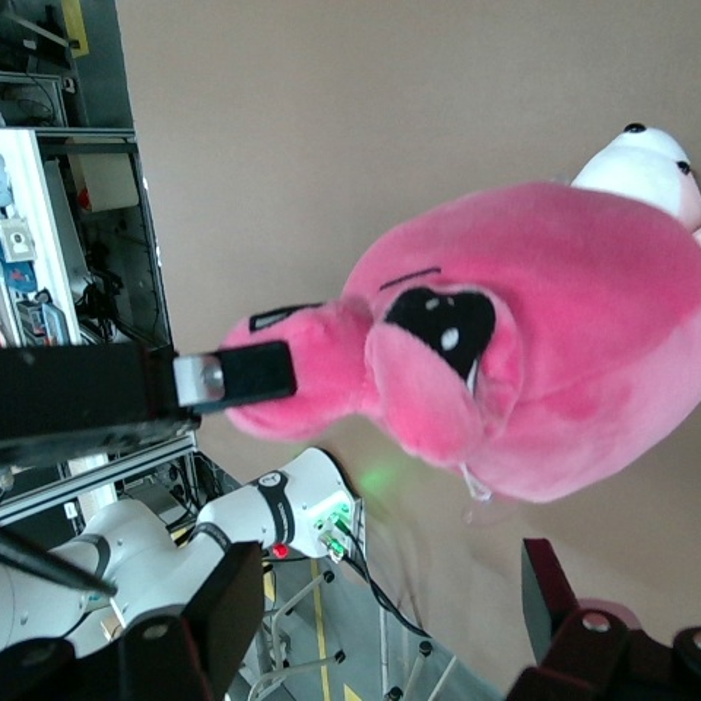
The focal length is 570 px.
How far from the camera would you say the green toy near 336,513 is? green toy not visible
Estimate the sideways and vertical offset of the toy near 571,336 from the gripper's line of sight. 0.064 meters to the right and 0.060 meters up
